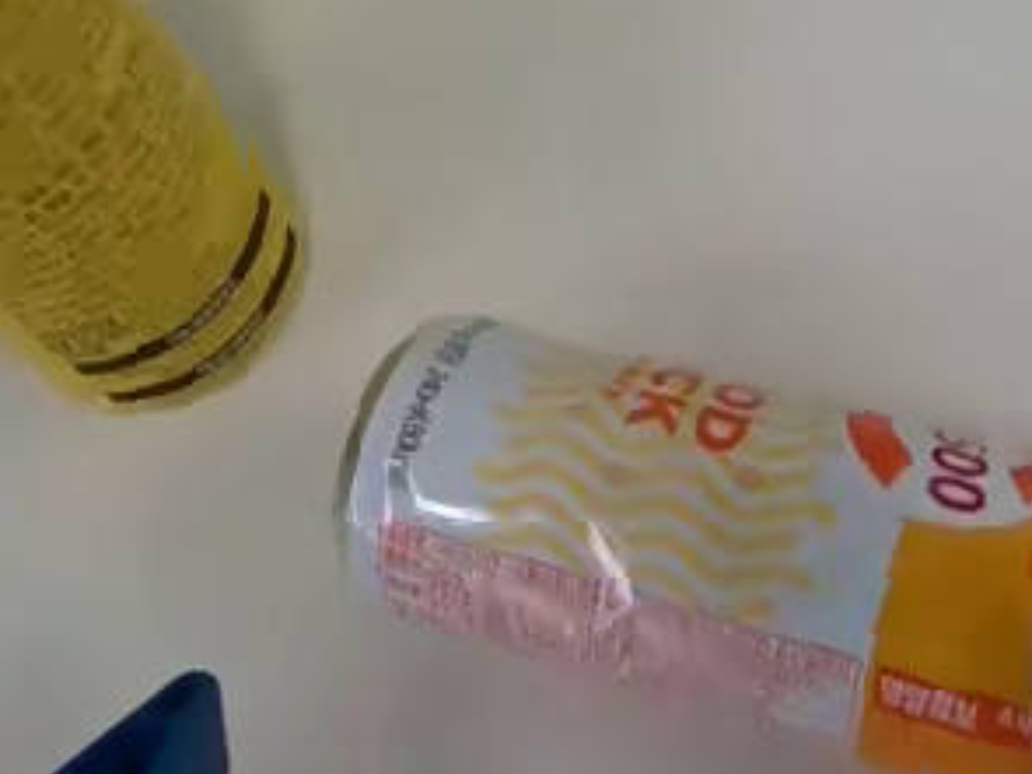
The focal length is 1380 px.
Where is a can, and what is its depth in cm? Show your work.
Position in the image: (876, 590)
Edges: (755, 719), (827, 409)
Apparent size = √((827 - 755)² + (719 - 409)²) = 318 px
Actual size ≈ 4.7 cm
Distance = focal length × actual size / apparent size = 1380 × 4.7 / 318 = 20.4 cm
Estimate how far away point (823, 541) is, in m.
0.193
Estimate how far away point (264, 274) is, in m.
0.278
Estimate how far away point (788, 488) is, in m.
0.197
